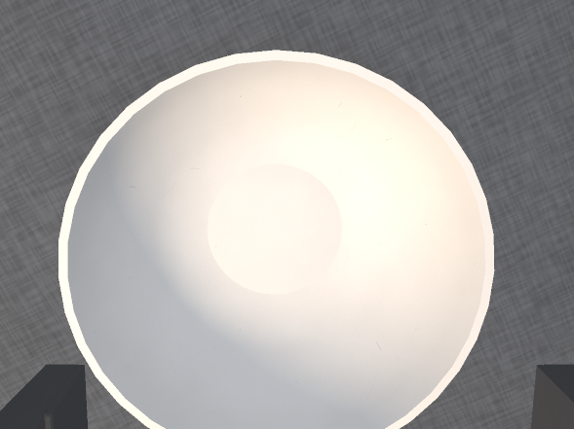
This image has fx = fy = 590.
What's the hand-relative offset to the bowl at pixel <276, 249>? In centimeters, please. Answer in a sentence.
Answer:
I can touch the bowl with my fingertips by moving 0.5 cm to the left, 0.0 cm up and 13.0 cm forward.
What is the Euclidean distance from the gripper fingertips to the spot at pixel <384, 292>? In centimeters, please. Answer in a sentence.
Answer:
The spot at pixel <384, 292> lies roughly 12.5 cm from the fingertips.
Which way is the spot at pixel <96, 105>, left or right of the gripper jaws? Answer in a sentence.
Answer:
With respect to the fingers, the spot at pixel <96, 105> is located on the left.
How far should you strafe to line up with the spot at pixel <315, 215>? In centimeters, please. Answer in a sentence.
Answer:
The TCP must translate sideways to align with the spot at pixel <315, 215>, by 1.2 cm to the right.
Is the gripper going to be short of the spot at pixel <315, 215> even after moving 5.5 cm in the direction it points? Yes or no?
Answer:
Yes
